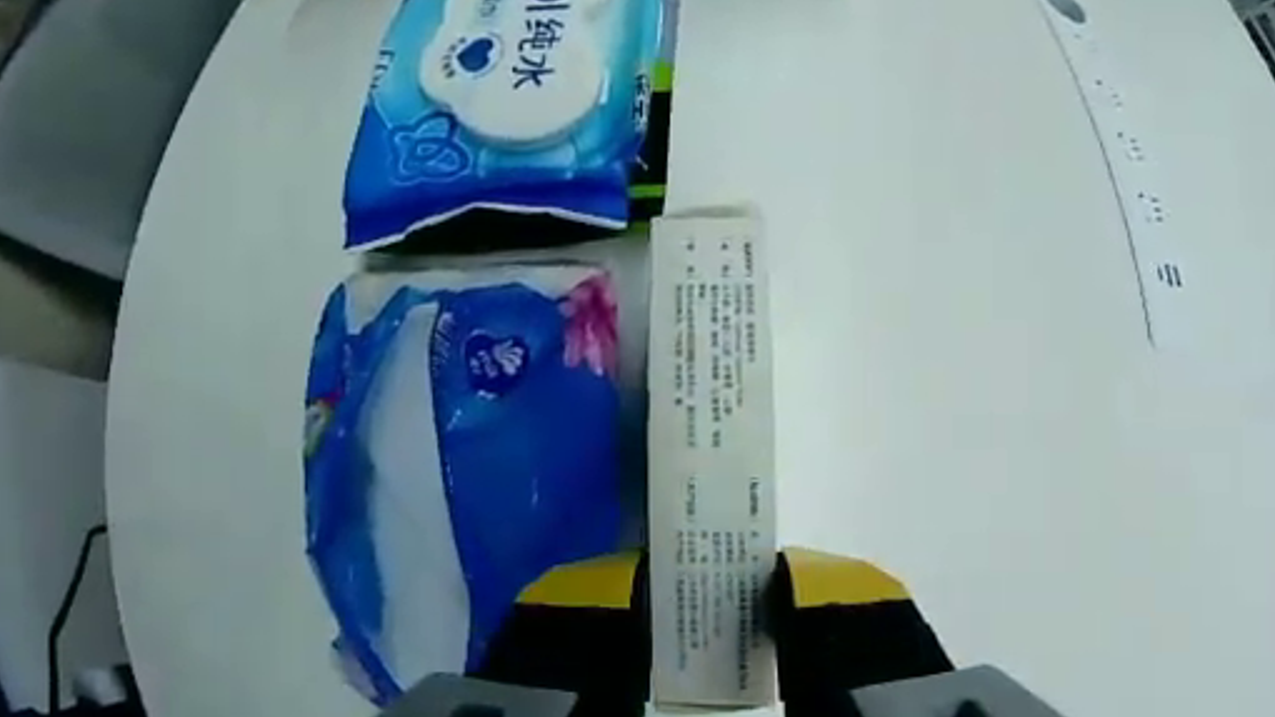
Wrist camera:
[INFO] farther of the blue soft pack seen at [446, 433] and the blue wipes pack seen at [511, 58]: blue wipes pack
[INFO] depth to the slim printed carton (centimeters): 11.2
[INFO] the slim printed carton span across (centimeters): 2.7
